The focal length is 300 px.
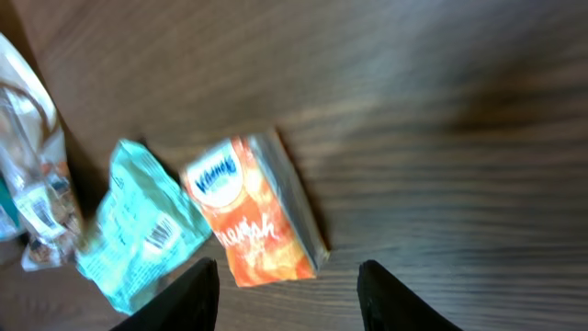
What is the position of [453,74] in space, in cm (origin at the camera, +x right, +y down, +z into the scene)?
(5.9, -3.3, 10.8)

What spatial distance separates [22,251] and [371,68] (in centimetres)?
45.5

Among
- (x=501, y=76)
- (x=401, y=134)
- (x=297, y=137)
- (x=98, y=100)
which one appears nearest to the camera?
(x=501, y=76)

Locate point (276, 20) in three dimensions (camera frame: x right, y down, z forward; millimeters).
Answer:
(-7, -63, 130)

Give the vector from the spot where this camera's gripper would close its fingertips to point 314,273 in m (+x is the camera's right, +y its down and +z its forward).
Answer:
(0.012, 0.019, 0.051)

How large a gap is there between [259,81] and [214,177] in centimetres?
5.2

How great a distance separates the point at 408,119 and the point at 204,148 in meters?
0.11

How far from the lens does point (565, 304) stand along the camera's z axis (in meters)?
0.12

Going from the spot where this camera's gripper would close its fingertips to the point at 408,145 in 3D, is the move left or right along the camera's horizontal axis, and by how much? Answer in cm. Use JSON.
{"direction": "right", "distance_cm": 4.9}

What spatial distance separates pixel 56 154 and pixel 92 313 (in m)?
0.20

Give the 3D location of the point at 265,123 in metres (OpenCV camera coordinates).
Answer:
(-0.013, -0.020, 0.150)

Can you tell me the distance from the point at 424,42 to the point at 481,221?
0.245 feet

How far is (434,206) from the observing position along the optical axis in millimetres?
127

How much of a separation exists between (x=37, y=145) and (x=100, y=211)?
0.273 feet

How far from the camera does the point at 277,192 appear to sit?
137 millimetres

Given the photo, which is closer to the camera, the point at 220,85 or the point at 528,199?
the point at 528,199

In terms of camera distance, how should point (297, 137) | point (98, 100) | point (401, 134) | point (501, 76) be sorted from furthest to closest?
point (98, 100) → point (297, 137) → point (401, 134) → point (501, 76)

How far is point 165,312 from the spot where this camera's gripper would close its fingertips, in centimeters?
4.3

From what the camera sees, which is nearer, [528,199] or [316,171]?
[528,199]

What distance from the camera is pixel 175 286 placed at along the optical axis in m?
0.07

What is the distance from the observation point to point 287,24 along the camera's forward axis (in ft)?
0.42

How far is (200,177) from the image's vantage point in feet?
0.49

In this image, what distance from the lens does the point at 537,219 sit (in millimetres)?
112

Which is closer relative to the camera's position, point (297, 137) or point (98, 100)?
point (297, 137)

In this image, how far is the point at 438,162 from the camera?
121mm

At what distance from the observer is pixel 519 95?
0.334ft

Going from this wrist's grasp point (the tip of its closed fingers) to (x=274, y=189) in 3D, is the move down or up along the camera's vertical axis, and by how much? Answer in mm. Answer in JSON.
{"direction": "up", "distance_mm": 23}
